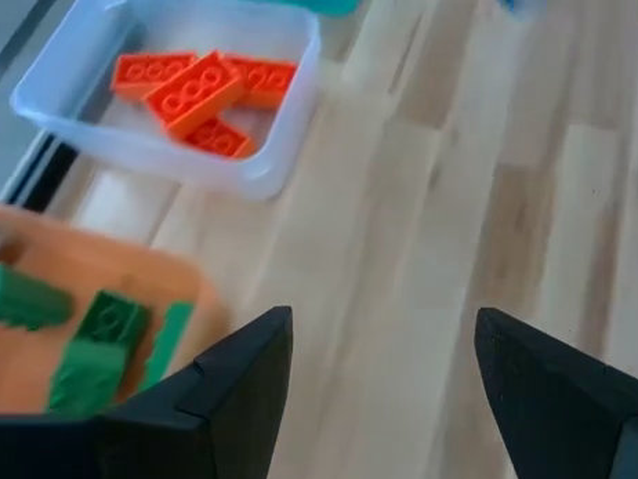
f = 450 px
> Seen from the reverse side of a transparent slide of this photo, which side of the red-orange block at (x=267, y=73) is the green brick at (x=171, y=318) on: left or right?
Right
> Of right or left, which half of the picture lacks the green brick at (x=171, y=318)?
Right
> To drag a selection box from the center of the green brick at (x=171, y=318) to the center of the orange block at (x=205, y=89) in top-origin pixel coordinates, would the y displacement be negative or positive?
Negative
